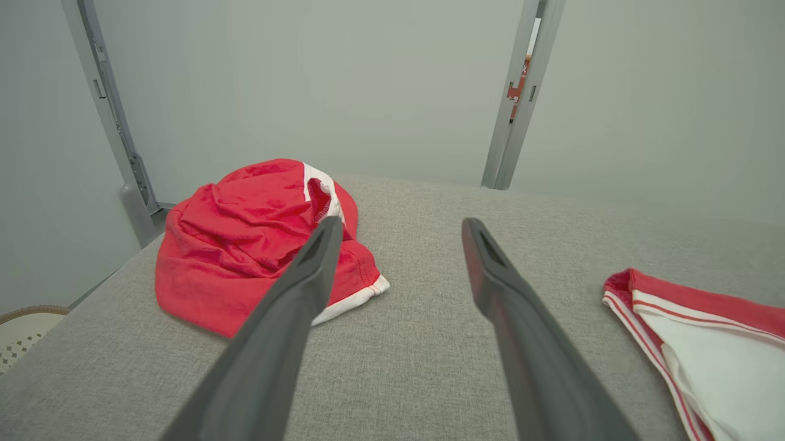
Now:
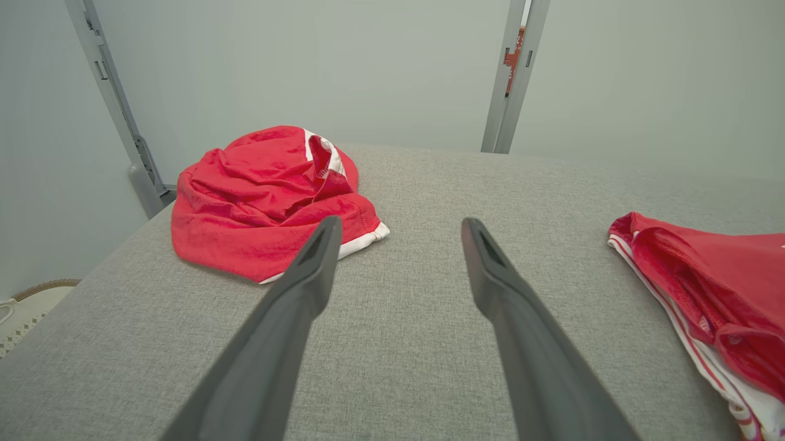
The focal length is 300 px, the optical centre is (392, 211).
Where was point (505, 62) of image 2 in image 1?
[509, 97]
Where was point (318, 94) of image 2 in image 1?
[320, 119]
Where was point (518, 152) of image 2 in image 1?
[521, 189]
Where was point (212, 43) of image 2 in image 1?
[215, 65]
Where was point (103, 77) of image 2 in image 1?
[101, 95]
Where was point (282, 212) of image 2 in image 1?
[275, 261]
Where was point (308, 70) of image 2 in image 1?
[310, 95]
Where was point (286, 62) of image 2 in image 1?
[289, 87]
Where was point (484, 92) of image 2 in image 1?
[487, 123]
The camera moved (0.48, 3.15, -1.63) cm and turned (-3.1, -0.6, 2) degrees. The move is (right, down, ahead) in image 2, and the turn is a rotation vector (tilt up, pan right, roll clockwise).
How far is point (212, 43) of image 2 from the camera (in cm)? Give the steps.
Same point in image 1: (215, 65)
Lens distortion: small
With the camera's turn undone = (215, 65) rotated by (3.1, 0.6, -2) degrees = (209, 52)
Shift in y = 52 - 43 = 9 px, too small to triangulate
Depth by eye ≈ 69.8 cm
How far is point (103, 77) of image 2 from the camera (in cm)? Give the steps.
Same point in image 1: (101, 95)
Lens distortion: too large to triangulate
Depth by eye ≈ 56.3 cm
